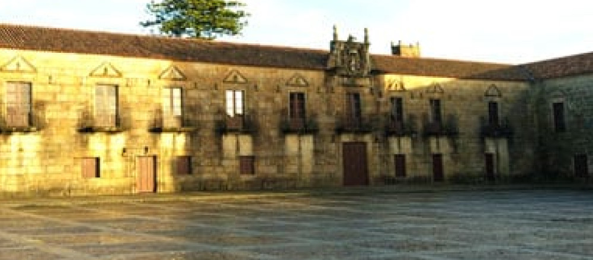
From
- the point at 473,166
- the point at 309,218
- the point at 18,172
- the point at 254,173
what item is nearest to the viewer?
the point at 309,218

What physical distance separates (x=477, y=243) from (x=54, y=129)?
2093cm

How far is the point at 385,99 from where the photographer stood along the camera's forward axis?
36375 millimetres

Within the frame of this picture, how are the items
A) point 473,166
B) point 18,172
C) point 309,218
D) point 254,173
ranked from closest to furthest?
point 309,218 < point 18,172 < point 254,173 < point 473,166

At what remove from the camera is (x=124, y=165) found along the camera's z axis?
29086mm

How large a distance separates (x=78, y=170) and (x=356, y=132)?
564 inches

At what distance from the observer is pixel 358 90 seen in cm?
3571

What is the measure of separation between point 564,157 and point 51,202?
28848 mm

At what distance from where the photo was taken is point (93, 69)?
2871 cm

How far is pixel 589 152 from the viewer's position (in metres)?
37.4

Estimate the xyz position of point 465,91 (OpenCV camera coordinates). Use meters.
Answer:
(9.94, -2.28, 38.99)

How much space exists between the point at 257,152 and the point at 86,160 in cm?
807

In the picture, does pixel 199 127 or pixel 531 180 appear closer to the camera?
pixel 199 127

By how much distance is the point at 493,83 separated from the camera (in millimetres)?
39985

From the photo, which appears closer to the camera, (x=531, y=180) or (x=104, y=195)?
(x=104, y=195)

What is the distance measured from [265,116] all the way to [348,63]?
5942mm

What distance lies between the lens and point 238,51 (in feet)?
110

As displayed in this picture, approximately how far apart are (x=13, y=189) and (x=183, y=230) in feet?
49.3

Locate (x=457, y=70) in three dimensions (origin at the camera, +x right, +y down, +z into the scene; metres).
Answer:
(9.62, -3.57, 39.84)

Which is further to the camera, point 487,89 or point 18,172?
point 487,89

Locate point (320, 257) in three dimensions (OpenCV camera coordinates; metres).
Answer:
(0.36, 1.94, 10.08)

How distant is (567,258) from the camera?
32.3 ft

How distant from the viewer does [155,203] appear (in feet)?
79.2
